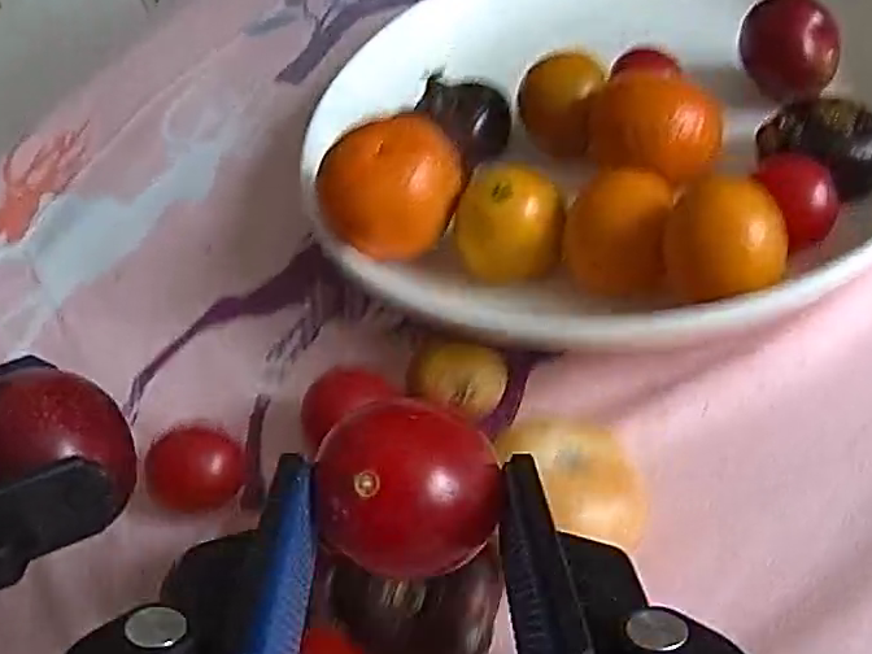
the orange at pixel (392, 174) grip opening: 45mm.
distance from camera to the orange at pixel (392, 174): 247mm.
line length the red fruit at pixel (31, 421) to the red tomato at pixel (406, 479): 88mm.
